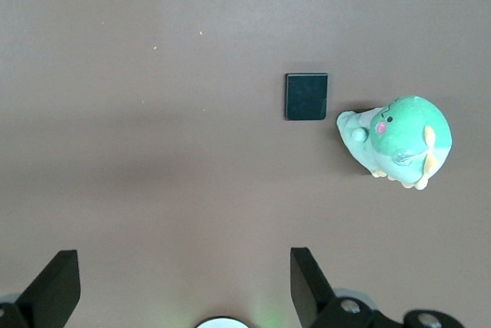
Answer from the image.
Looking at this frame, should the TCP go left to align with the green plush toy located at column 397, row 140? no
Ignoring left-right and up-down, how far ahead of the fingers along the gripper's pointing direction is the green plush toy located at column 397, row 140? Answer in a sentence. The approach depth from the fingertips to the green plush toy located at column 397, row 140 is about 32.6 cm.
